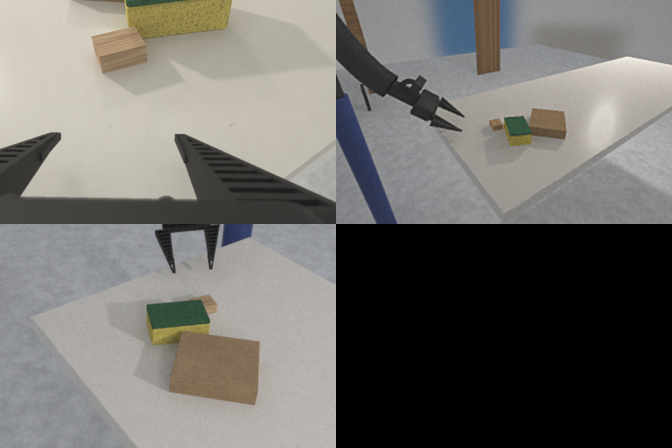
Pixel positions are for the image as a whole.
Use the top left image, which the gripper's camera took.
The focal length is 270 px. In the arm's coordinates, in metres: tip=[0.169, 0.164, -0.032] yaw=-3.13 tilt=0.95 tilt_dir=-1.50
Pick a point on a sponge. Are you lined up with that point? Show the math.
Sponge: at (178, 0)
Going straight down, the gripper lands at: (121, 154)
Offset right in the picture: about 0.046 m
Offset up in the picture: about 0.127 m
Picture right, in the arm's axes = (cos(yaw), sin(yaw)) = (cos(-3.13), sin(-3.13)) = (-1.000, -0.012)
Picture up, in the arm's axes = (-sin(yaw), cos(yaw)) = (0.012, -1.000)
Move = offset right * picture right + offset up * picture up = 0.046 * (-1.000, -0.012) + 0.127 * (0.012, -1.000) = (-0.044, -0.128) m
Target = tip + move = (0.169, 0.164) + (-0.044, -0.128) = (0.125, 0.036) m
Length of the move = sqrt((-0.044)^2 + (-0.128)^2) = 0.135 m
Lined up (within 0.02 m)? 0.135 >= 0.02, so no
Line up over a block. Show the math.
Block: at (119, 49)
Going straight down, the gripper lands at: (121, 154)
Offset right in the picture: about -0.003 m
Offset up in the picture: about 0.086 m
Picture right, in the arm's axes = (cos(yaw), sin(yaw)) = (cos(-3.13), sin(-3.13)) = (-1.000, -0.012)
Picture up, in the arm's axes = (-sin(yaw), cos(yaw)) = (0.012, -1.000)
Move = offset right * picture right + offset up * picture up = -0.003 * (-1.000, -0.012) + 0.086 * (0.012, -1.000) = (0.004, -0.086) m
Target = tip + move = (0.169, 0.164) + (0.004, -0.086) = (0.173, 0.078) m
Length of the move = sqrt(0.004^2 + (-0.086)^2) = 0.086 m
Already lined up (within 0.02 m)? 0.086 >= 0.02, so no
